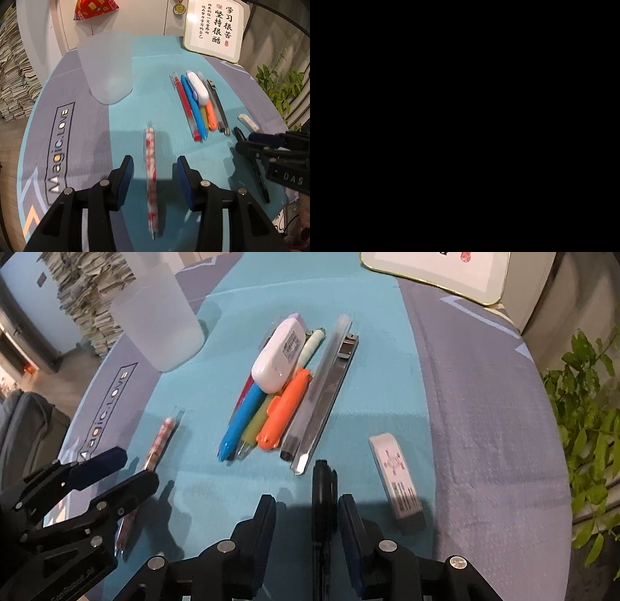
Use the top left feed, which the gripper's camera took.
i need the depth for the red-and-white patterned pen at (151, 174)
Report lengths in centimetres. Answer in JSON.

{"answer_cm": 12.6}

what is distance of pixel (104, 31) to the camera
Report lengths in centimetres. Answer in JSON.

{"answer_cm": 45.7}

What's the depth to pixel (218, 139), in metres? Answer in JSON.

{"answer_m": 0.162}

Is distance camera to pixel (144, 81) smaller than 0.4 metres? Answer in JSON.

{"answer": true}

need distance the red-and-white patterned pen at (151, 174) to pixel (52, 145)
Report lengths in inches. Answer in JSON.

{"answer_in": 5.8}

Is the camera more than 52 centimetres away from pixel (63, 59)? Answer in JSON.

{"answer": false}

